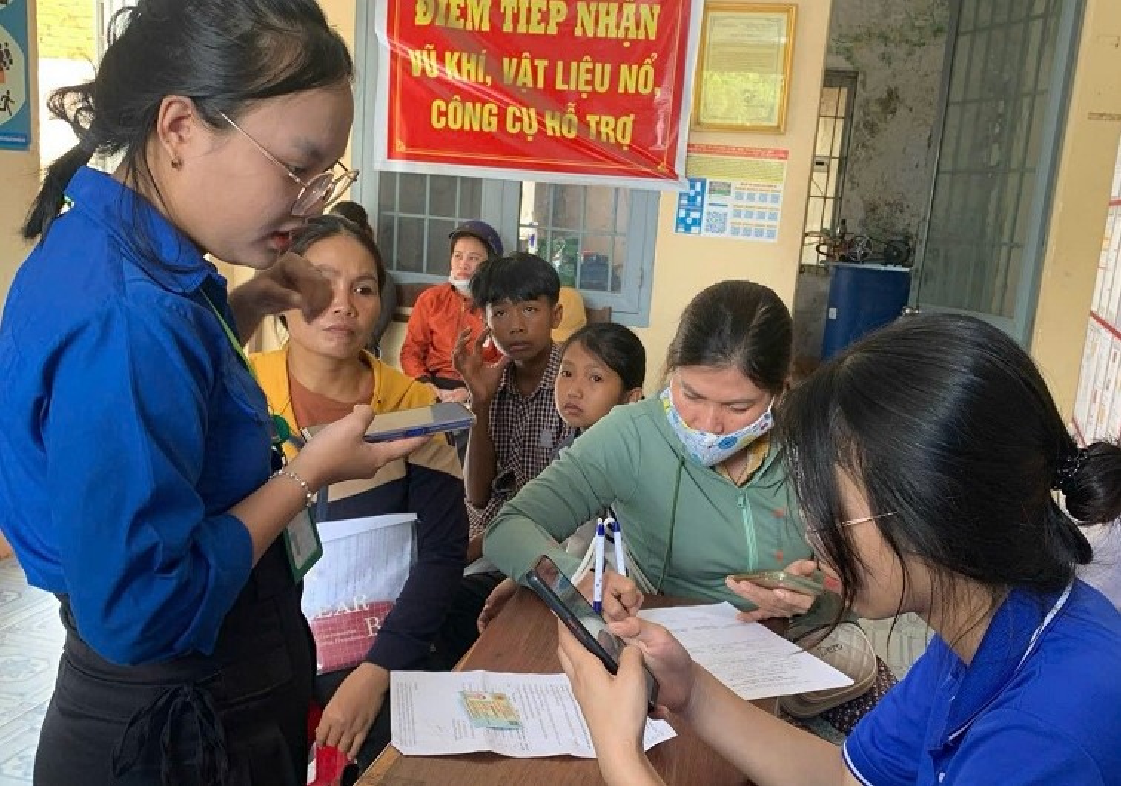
Prompt: how far away is the id badge on lanyard at pixel (303, 521) from the camera in this shot
(Unit: m)
Response: Approximately 1.43m

Prompt: how far away is the white paper document at pixel (527, 694) from the camera in this shot
(Unit: m)
Response: Approximately 1.48m

Prompt: how far away is the smartphone in hand at pixel (414, 421) from the camera in this shot
(Unit: m)
Response: Approximately 1.48m

